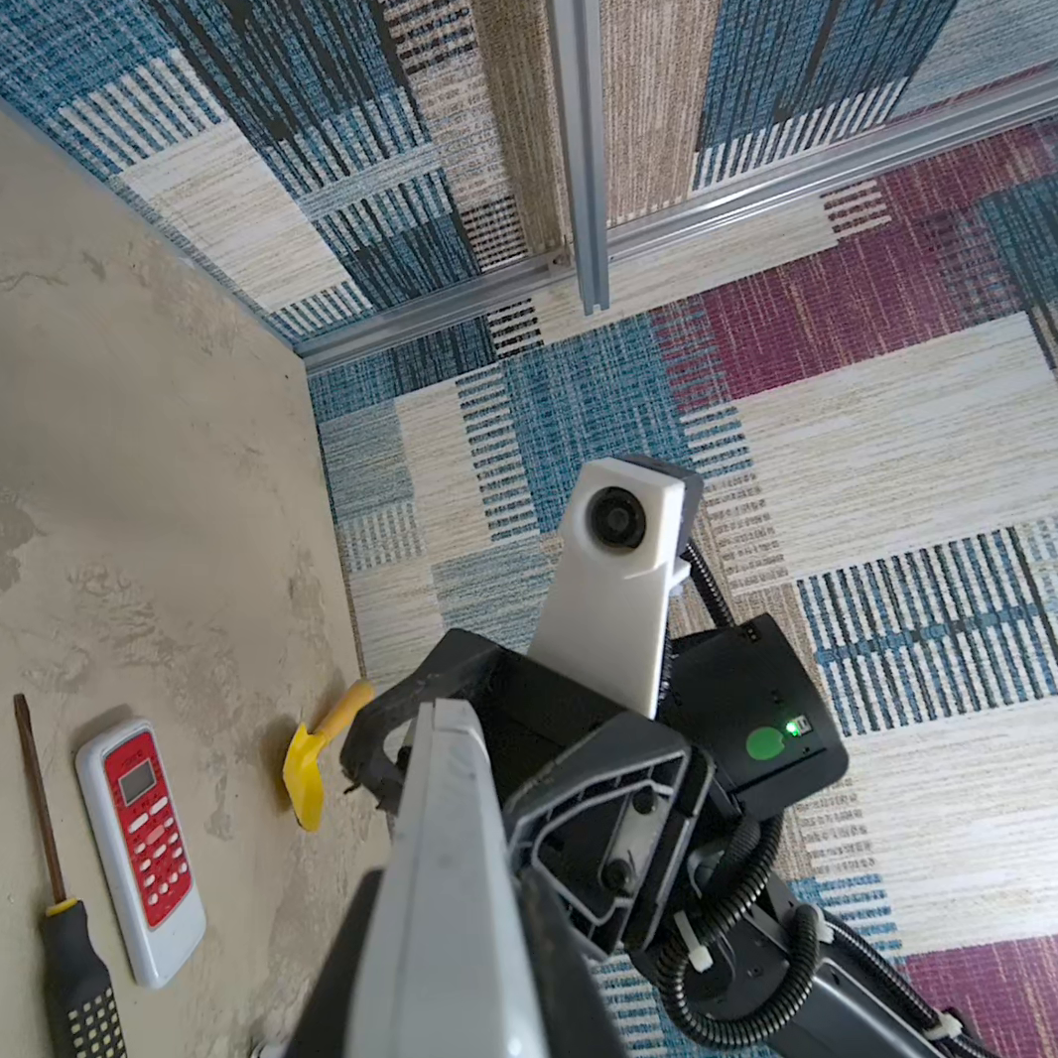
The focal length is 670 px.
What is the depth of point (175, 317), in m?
0.587
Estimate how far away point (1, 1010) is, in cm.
29.7
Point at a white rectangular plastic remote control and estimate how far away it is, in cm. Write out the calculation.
Position in the image: (118, 761)
Opposite edges: (109, 730), (177, 970)
Size in pixels = sqrt((177 - 109)^2 + (970 - 730)^2) = 249 px
Real size: about 13.6 cm
Depth = focal length * real size / size in pixels = 670 * 13.6 / 249 = 36.6 cm
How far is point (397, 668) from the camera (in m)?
0.832
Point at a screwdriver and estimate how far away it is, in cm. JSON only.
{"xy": [78, 989], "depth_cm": 31.5}
